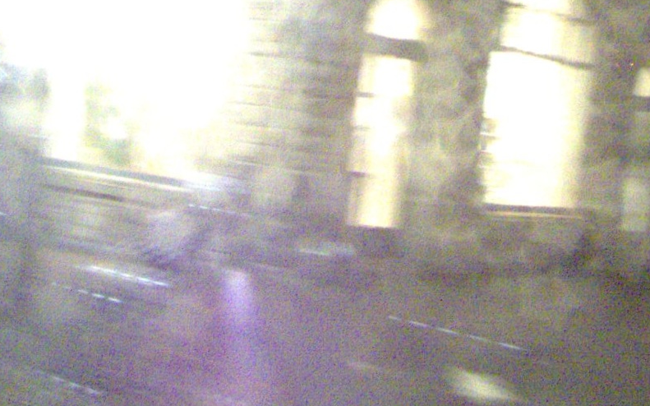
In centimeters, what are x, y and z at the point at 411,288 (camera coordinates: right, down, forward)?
(76, 75, 796)

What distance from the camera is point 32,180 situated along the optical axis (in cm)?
320

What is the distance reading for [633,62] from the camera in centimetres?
1131

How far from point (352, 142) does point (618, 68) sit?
17.6 ft

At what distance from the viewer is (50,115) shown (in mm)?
3189

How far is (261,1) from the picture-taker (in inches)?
280

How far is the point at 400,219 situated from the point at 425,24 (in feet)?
6.58

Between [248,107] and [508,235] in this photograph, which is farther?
[508,235]

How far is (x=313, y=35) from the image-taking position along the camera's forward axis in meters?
7.12

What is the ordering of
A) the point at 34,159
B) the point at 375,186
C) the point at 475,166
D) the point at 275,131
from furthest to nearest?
1. the point at 475,166
2. the point at 375,186
3. the point at 275,131
4. the point at 34,159

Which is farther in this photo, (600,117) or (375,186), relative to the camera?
(600,117)

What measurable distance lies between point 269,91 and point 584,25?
5.43 m

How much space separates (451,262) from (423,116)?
154 centimetres

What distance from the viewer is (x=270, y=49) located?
23.3 feet

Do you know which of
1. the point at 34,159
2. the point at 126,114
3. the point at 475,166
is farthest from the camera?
the point at 475,166

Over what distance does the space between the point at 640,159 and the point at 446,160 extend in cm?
386

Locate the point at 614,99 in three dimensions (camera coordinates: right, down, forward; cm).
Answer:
(367, -134, 1130)

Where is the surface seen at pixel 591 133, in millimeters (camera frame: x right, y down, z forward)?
(3339, -890, 11183)

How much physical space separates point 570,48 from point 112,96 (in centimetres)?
632

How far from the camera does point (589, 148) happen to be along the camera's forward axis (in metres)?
11.2

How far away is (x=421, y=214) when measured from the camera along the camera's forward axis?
28.5 ft

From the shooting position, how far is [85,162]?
8.91 meters

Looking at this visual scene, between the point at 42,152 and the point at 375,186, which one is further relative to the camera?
the point at 375,186
